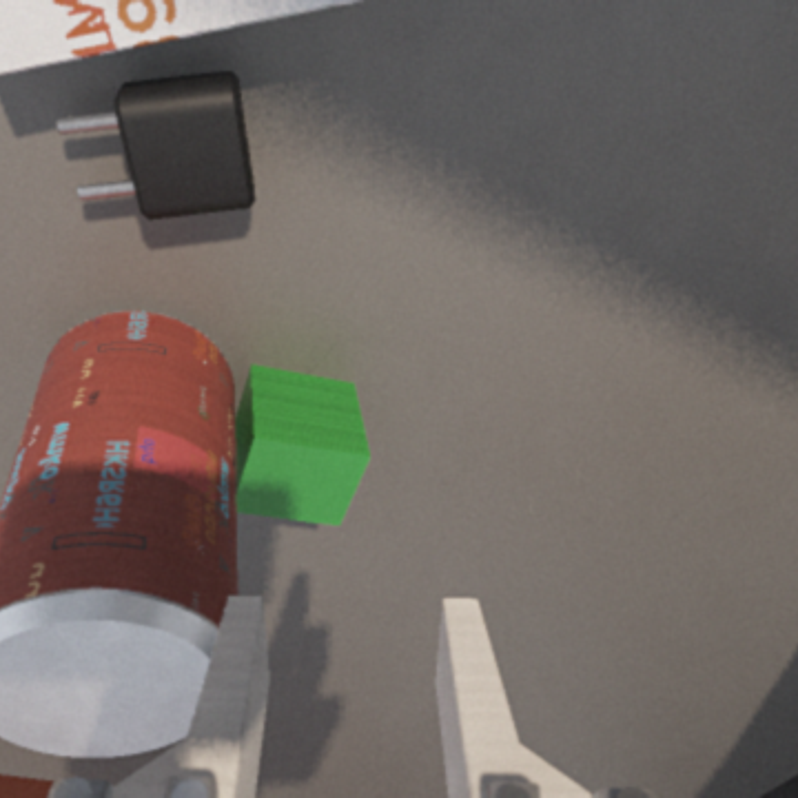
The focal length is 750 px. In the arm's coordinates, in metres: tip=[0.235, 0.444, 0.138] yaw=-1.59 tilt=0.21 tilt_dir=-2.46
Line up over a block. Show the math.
Block: at (298, 446)
Going straight down, the gripper lands at: (294, 259)
Error right in the picture: about -0.004 m
Error up in the picture: about -0.045 m
Picture right, in the arm's axes = (cos(yaw), sin(yaw)) = (cos(-1.59), sin(-1.59)) = (-0.019, -1.000)
Picture up, in the arm's axes = (-sin(yaw), cos(yaw)) = (1.000, -0.019)
Move = error right * picture right + error up * picture up = -0.004 * (-0.019, -1.000) + (-0.045) * (1.000, -0.019) = (-0.045, 0.005) m
Target = tip + move = (0.235, 0.444) + (-0.045, 0.005) = (0.190, 0.449) m
Distance to move = sqrt((-0.045)^2 + 0.005^2) = 0.045 m
Already lined up (within 0.02 m)? 0.045 >= 0.02, so no
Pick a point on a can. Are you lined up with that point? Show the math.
Can: at (107, 546)
Going straight down, the gripper lands at: (294, 259)
Error right in the picture: about -0.051 m
Error up in the picture: about -0.013 m
Picture right, in the arm's axes = (cos(yaw), sin(yaw)) = (cos(-1.59), sin(-1.59)) = (-0.019, -1.000)
Picture up, in the arm's axes = (-sin(yaw), cos(yaw)) = (1.000, -0.019)
Move = error right * picture right + error up * picture up = -0.051 * (-0.019, -1.000) + (-0.013) * (1.000, -0.019) = (-0.012, 0.051) m
Target = tip + move = (0.235, 0.444) + (-0.012, 0.051) = (0.223, 0.495) m
Distance to move = sqrt((-0.012)^2 + 0.051^2) = 0.052 m
Lined up (within 0.02 m)? 0.052 >= 0.02, so no
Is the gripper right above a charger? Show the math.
Charger: at (176, 145)
Going straight down, the gripper lands at: (294, 259)
Error right in the picture: about -0.031 m
Error up in the picture: about 0.047 m
Picture right, in the arm's axes = (cos(yaw), sin(yaw)) = (cos(-1.59), sin(-1.59)) = (-0.019, -1.000)
Picture up, in the arm's axes = (-sin(yaw), cos(yaw)) = (1.000, -0.019)
Move = error right * picture right + error up * picture up = -0.031 * (-0.019, -1.000) + 0.047 * (1.000, -0.019) = (0.048, 0.030) m
Target = tip + move = (0.235, 0.444) + (0.048, 0.030) = (0.283, 0.474) m
Distance to move = sqrt(0.048^2 + 0.030^2) = 0.057 m
Lined up (within 0.02 m)? 0.057 >= 0.02, so no
